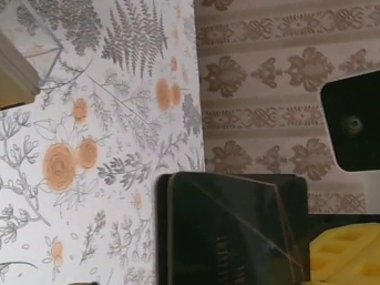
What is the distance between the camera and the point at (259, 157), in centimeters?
~71.8 centimeters
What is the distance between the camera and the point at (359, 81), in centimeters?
~17.7 centimeters
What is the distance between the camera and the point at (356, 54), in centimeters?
~64.4 centimeters
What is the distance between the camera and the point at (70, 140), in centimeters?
~36.3 centimeters
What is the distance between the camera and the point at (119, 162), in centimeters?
~43.7 centimeters
